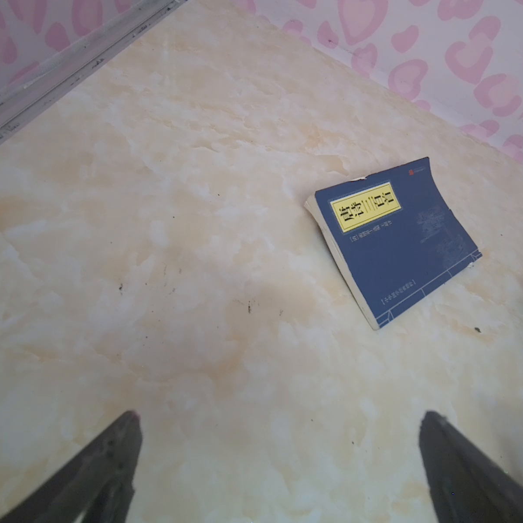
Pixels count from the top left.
The left/right gap between the gripper fingers and the blue book measures 12.9 cm right.
Projected onto the approach axis, the distance from the fingertips to the blue book comes to 21.2 cm.
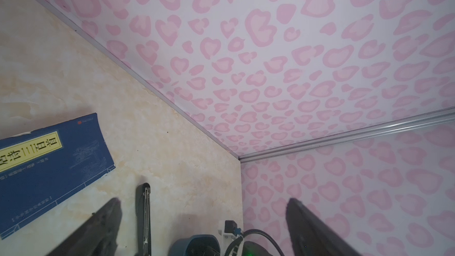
The left/right gap between the gripper fingers and the blue book measures 28.2 cm left.
Projected onto the approach axis, the distance from the fingertips to the blue book comes to 15.4 cm.
